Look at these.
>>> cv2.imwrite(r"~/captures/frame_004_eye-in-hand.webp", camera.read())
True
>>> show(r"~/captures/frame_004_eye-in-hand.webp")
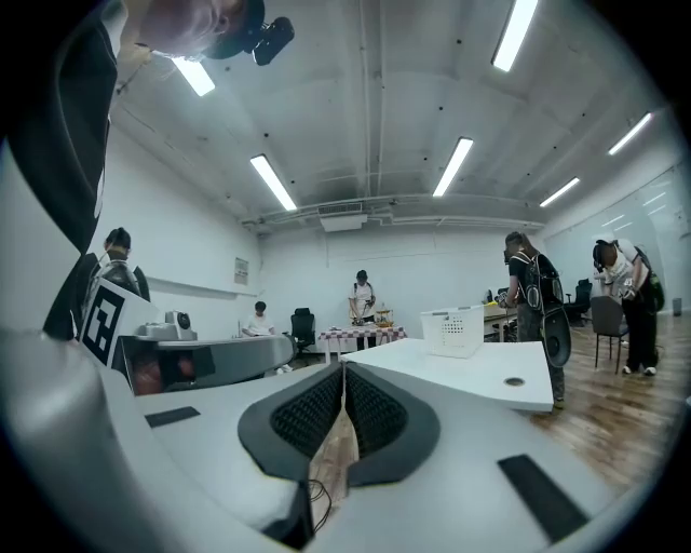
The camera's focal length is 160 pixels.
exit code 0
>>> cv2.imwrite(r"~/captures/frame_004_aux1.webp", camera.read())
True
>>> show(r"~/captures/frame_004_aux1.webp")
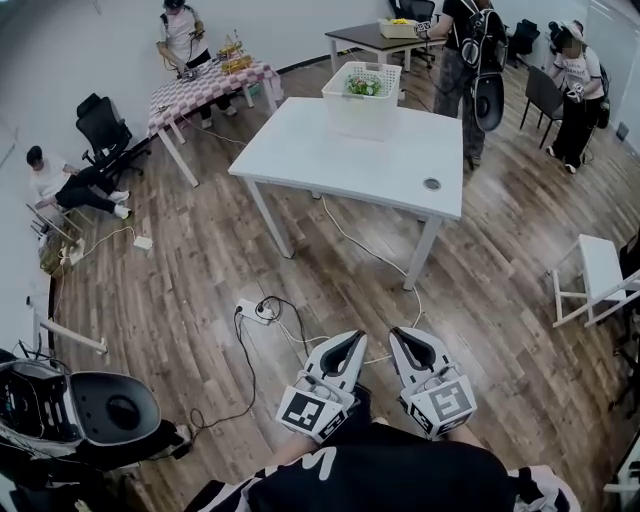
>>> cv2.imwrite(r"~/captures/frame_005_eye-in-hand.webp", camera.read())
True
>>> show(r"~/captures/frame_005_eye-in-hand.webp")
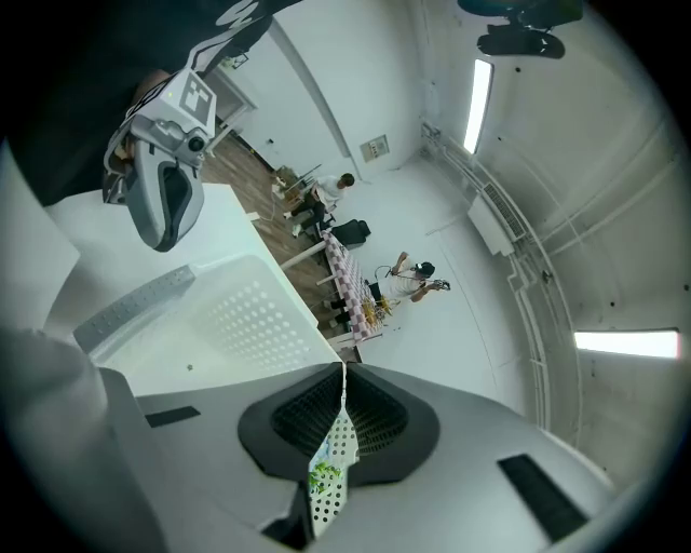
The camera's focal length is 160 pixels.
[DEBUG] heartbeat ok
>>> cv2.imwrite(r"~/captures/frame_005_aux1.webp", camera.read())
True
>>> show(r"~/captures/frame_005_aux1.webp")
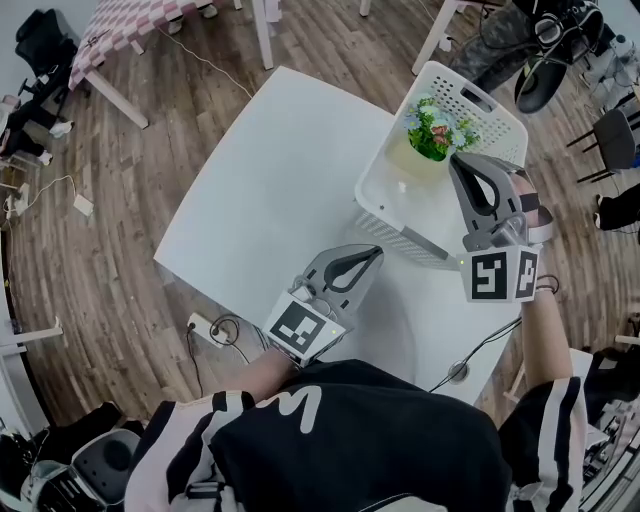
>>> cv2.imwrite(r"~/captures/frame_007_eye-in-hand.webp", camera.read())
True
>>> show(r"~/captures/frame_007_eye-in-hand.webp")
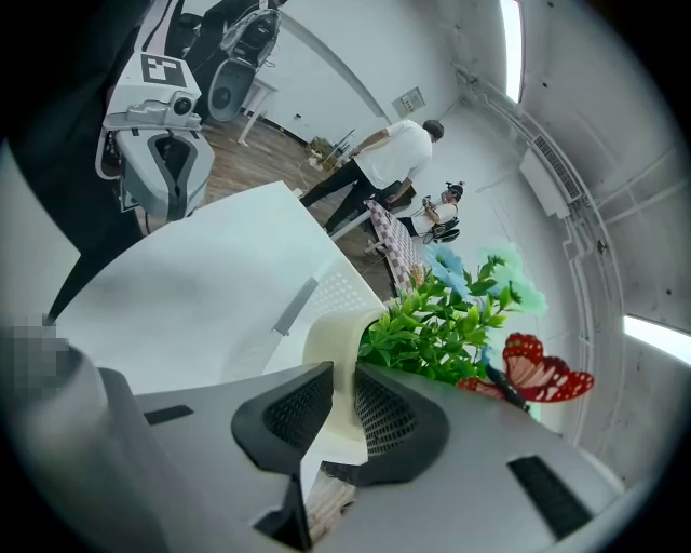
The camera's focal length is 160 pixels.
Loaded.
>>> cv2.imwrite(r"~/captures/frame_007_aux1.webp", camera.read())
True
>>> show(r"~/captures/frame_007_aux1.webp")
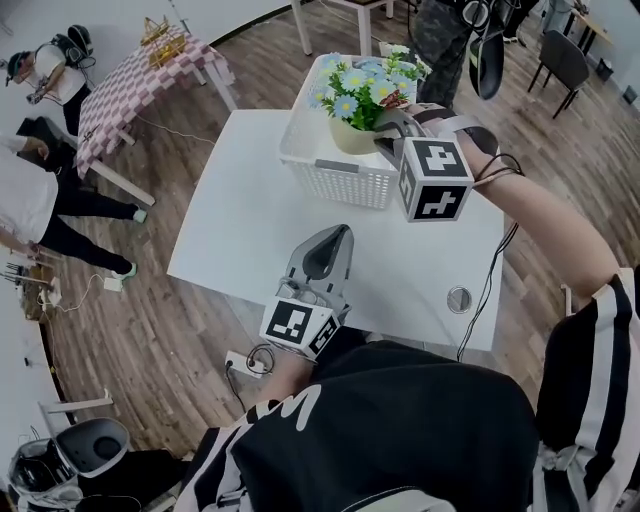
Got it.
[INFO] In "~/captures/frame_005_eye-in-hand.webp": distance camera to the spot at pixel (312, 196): 2.45 m
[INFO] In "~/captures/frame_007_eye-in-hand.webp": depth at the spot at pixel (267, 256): 0.40 m
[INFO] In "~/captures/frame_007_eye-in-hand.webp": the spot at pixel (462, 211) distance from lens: 2.17 m
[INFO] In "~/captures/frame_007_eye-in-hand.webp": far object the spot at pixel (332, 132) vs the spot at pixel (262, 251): The spot at pixel (332, 132)
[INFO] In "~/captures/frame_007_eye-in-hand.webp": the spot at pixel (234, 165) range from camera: 1.22 m
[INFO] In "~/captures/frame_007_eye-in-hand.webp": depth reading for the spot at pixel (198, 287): 0.25 m
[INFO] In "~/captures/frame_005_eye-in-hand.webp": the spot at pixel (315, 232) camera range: 2.94 m
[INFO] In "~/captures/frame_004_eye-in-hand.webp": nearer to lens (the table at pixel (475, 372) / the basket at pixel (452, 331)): The table
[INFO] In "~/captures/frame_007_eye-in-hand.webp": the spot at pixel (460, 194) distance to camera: 2.14 m
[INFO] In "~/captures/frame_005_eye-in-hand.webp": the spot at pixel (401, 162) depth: 2.99 m
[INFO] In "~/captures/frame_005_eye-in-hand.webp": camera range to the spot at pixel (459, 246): 2.42 m
